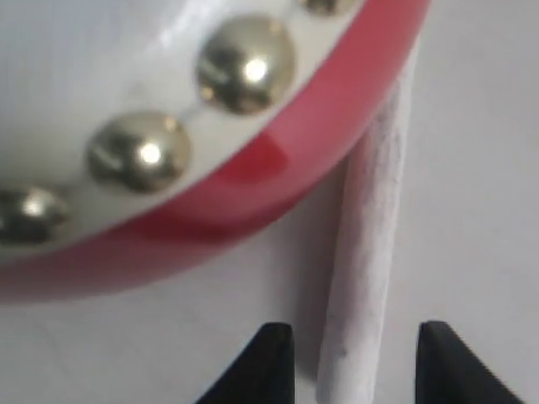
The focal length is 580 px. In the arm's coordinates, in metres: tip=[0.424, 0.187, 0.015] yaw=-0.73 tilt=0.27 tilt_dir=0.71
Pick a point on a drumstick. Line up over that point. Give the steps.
Drumstick: pixel (350, 345)
Going straight down, the gripper lands at: (349, 320)
Error right in the image ~ 0.000 m
Error up in the image ~ -0.006 m
Image right, in the arm's axes = (cos(yaw), sin(yaw)) = (cos(-0.73), sin(-0.73)) = (0.745, -0.667)
Image up, in the arm's axes = (-sin(yaw), cos(yaw)) = (0.667, 0.745)
Move = error right * image right + error up * image up = 0.000 * (0.745, -0.667) + (-0.006) * (0.667, 0.745) = (-0.004, -0.004) m
New position = tip + move = (0.424, 0.187) + (-0.004, -0.004) = (0.420, 0.183) m
Distance to move = sqrt((-0.004)**2 + (-0.004)**2) = 0.006 m
Lined up before moving (within 0.02 m)? 0.006 < 0.02, so yes
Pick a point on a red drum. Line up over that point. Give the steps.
Red drum: pixel (186, 145)
Going straight down, the gripper lands at: (349, 320)
Error right in the image ~ -0.022 m
Error up in the image ~ 0.044 m
Image right, in the arm's axes = (cos(yaw), sin(yaw)) = (cos(-0.73), sin(-0.73)) = (0.745, -0.667)
Image up, in the arm's axes = (-sin(yaw), cos(yaw)) = (0.667, 0.745)
Move = error right * image right + error up * image up = -0.022 * (0.745, -0.667) + 0.044 * (0.667, 0.745) = (0.013, 0.047) m
New position = tip + move = (0.424, 0.187) + (0.013, 0.047) = (0.437, 0.234) m
Distance to move = sqrt(0.013**2 + 0.047**2) = 0.049 m
Lined up before moving (within 0.02 m)? 0.049 >= 0.02, so no
